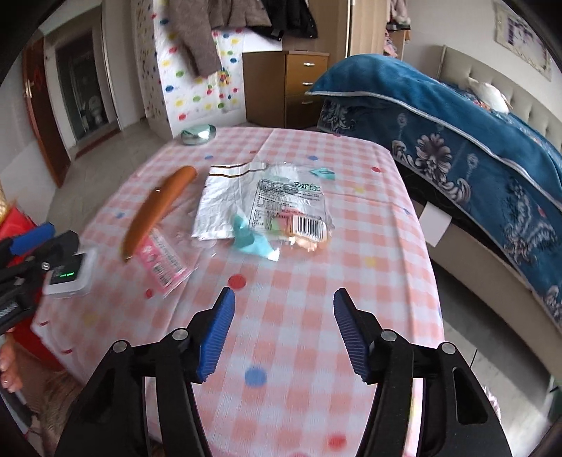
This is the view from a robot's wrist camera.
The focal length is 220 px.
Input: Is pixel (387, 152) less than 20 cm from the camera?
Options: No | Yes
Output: No
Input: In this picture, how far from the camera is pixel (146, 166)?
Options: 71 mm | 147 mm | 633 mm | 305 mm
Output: 305 mm
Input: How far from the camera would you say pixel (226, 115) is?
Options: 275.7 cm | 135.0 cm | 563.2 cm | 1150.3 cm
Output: 135.0 cm
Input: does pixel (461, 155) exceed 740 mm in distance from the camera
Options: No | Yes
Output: No
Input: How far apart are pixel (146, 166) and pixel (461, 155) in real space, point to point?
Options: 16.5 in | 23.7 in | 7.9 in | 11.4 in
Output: 23.7 in
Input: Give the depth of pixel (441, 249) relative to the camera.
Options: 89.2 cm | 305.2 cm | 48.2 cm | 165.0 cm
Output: 48.2 cm
